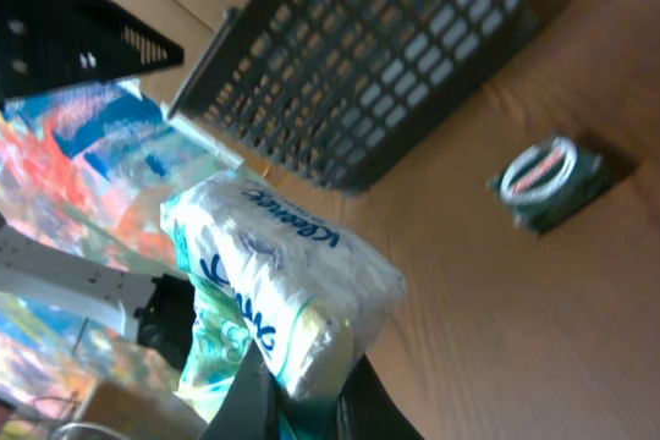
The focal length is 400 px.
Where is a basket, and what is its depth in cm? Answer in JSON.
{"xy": [330, 78], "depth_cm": 46.3}
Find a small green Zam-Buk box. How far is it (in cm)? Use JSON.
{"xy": [559, 175], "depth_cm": 27.6}
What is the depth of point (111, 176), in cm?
103.6
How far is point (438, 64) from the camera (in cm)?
45.5
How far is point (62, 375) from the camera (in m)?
1.535
